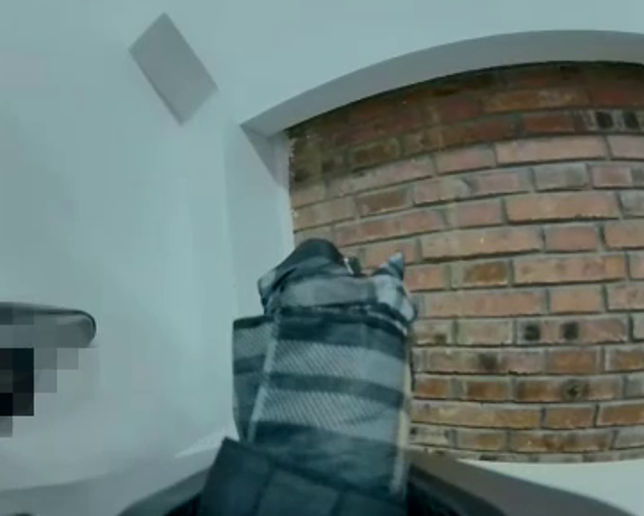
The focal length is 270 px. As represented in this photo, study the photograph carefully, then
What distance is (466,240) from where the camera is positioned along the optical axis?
51.8cm

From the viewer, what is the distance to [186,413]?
44.3 cm

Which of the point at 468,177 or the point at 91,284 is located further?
the point at 468,177

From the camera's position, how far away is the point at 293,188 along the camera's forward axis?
2.342 ft

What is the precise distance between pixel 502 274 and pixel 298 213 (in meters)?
0.487

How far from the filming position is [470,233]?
516 millimetres

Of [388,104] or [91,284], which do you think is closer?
[91,284]

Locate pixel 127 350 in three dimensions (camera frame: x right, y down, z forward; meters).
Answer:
(-0.380, 0.166, 0.428)

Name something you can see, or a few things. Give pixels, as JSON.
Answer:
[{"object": "umbrella", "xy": [322, 377]}]

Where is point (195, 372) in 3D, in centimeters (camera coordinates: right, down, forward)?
(-27.5, 23.9, 50.8)

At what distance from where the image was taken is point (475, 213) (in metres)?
0.515

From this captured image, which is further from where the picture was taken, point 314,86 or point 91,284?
point 314,86

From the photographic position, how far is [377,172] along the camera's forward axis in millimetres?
614

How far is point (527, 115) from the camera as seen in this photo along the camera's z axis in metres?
0.472

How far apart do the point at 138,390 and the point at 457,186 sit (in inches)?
29.96

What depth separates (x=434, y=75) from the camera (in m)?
0.499

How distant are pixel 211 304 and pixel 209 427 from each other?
261 millimetres

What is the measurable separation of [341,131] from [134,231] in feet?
1.729
